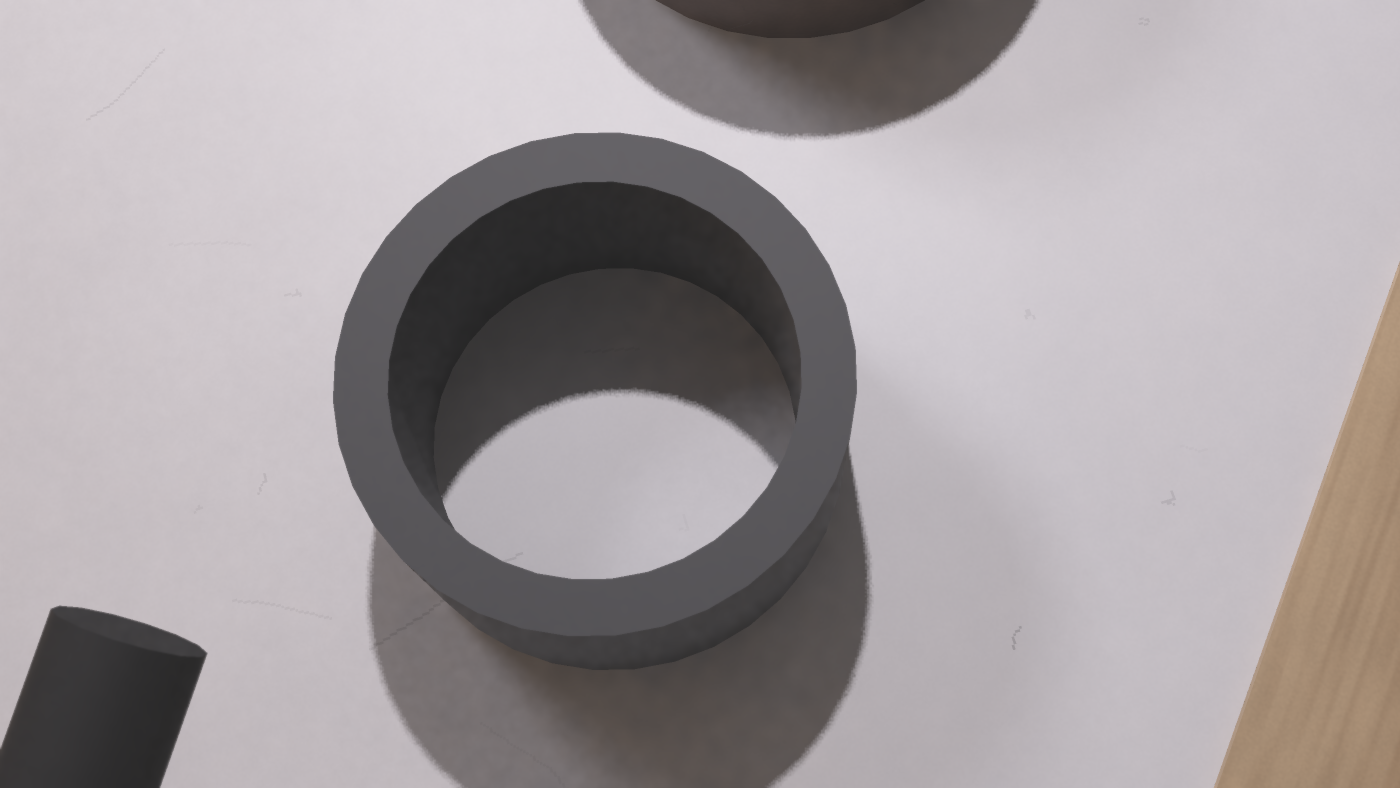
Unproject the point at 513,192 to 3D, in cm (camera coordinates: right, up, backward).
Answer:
(-3.5, 3.8, -33.6)

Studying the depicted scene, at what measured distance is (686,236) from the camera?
354 millimetres

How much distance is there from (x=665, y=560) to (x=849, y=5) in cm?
12.6

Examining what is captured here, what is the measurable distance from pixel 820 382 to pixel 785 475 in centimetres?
1.9

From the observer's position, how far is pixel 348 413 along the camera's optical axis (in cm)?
32.6

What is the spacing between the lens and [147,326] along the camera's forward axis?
0.382 meters

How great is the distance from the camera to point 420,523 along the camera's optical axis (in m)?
0.320

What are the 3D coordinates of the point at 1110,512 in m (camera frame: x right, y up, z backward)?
(0.084, -0.024, -0.365)

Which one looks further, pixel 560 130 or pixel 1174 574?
pixel 560 130

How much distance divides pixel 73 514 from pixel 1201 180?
24.9 centimetres

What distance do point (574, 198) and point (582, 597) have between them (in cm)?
7.9

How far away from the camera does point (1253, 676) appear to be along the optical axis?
1.163 feet

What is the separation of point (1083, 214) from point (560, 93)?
11.7 cm

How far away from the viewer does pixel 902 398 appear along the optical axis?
373 mm

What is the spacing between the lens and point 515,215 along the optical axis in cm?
34.3

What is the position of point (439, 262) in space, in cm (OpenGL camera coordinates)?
(-4.9, 2.5, -33.6)

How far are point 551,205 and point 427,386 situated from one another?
0.155 ft

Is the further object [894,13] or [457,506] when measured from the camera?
[894,13]

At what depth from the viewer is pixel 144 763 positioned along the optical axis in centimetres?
24.1

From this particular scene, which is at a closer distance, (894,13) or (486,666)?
(486,666)

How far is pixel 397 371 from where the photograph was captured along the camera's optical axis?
0.336 metres
